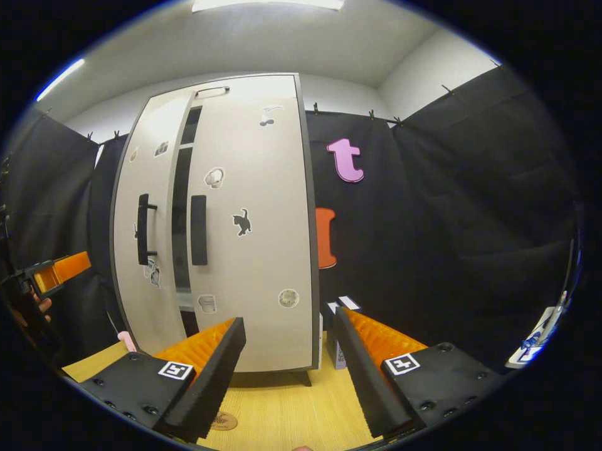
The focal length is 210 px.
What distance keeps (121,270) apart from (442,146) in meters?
1.421

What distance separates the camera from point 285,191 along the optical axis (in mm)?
430

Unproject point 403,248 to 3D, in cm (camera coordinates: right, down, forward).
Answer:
(55.6, 13.9, 97.3)

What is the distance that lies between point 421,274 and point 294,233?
89.3 cm

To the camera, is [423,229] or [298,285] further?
[423,229]

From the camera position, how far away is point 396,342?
8.5 centimetres

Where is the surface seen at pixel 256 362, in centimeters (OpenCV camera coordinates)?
(-9.9, 37.4, 36.3)

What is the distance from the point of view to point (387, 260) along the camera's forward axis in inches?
37.85

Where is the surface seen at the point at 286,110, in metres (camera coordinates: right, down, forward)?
(-0.033, -0.359, 0.465)

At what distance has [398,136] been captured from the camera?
1062 mm

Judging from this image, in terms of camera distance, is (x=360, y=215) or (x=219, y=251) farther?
(x=360, y=215)

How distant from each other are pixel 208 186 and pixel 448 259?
105.9 centimetres

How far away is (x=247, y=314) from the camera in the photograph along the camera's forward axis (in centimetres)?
37.7

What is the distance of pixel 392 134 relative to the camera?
1070 mm

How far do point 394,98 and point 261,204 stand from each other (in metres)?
2.011

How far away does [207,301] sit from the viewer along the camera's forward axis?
36.7 centimetres

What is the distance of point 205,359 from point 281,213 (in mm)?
364

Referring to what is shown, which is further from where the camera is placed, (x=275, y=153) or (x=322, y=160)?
(x=322, y=160)

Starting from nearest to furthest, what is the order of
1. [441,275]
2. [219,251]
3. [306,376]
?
[219,251] < [306,376] < [441,275]

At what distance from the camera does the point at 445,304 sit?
0.757 meters

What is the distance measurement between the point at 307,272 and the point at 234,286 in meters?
0.159

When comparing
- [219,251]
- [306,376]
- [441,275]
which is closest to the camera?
[219,251]

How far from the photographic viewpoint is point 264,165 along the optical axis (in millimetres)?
431
